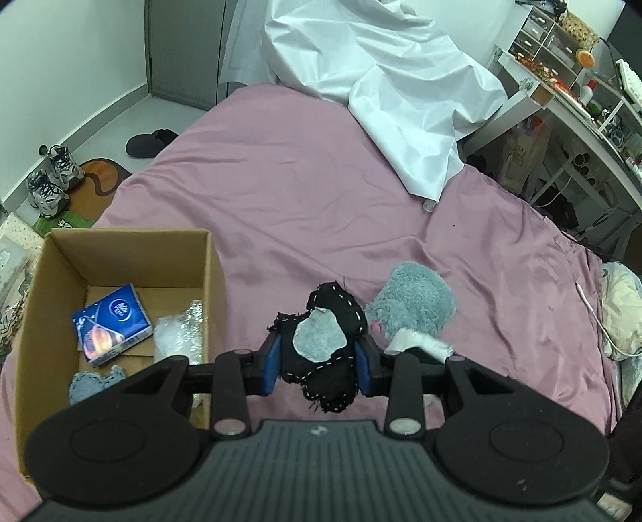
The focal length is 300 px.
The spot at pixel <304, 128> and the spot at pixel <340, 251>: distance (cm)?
23.4
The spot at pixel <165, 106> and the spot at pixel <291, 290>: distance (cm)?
136.4
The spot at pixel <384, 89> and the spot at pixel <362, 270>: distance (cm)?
42.4
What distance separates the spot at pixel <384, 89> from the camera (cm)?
52.2
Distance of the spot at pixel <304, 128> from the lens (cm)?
44.1
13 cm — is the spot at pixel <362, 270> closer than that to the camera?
no
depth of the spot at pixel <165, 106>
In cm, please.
115.0
